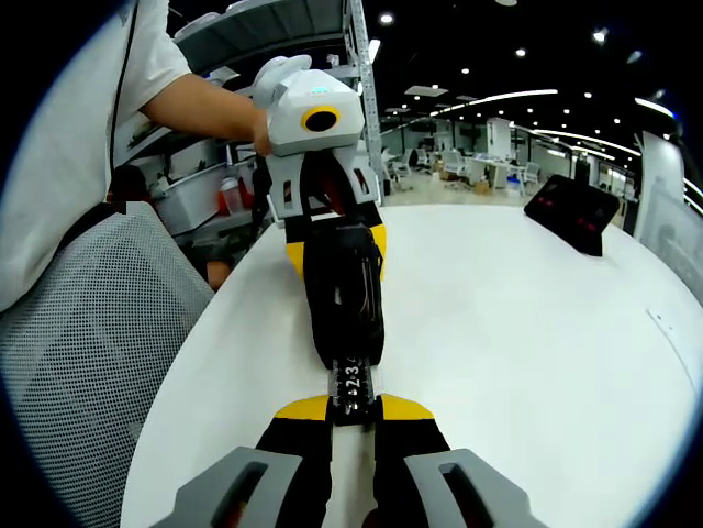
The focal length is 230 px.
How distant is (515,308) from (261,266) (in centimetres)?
30.4

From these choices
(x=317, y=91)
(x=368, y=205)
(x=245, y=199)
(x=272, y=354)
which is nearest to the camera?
(x=317, y=91)

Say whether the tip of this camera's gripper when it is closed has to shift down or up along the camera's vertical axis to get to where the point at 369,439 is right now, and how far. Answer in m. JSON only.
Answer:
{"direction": "down", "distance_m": 0.026}

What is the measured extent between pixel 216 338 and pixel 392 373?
0.157 metres

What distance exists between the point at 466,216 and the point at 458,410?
393 mm

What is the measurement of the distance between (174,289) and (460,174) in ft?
16.361

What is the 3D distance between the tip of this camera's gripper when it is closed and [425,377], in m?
0.044

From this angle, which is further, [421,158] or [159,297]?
[421,158]

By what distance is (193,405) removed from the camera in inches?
4.74

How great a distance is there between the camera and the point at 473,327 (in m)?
0.169

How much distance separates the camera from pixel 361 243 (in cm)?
12.8

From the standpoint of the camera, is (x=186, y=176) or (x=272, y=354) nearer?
(x=272, y=354)

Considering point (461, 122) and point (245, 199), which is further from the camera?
point (461, 122)

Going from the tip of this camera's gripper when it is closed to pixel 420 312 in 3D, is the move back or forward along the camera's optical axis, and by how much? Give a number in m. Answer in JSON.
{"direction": "forward", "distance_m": 0.066}

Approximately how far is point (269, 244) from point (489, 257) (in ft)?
1.085

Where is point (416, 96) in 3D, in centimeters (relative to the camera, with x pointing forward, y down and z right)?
(410.2, -432.3, 146.5)

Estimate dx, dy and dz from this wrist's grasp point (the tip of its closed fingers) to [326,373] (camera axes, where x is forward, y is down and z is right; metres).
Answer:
(0.023, 0.002, -0.023)

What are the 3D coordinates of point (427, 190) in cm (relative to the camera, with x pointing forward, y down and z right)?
(378.3, -156.8, 129.6)

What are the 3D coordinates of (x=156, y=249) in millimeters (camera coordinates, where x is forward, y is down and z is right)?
(191, -34, -225)

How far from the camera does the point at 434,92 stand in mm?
3794

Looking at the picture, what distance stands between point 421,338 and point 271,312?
0.449ft

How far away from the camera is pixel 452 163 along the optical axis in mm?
4136

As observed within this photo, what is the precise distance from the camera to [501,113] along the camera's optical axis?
366.0 centimetres

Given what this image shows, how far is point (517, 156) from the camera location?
12.764ft

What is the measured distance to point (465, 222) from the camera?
377 mm

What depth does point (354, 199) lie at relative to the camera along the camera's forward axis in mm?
200

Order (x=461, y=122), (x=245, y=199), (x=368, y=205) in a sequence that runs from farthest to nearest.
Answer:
(x=461, y=122) > (x=245, y=199) > (x=368, y=205)
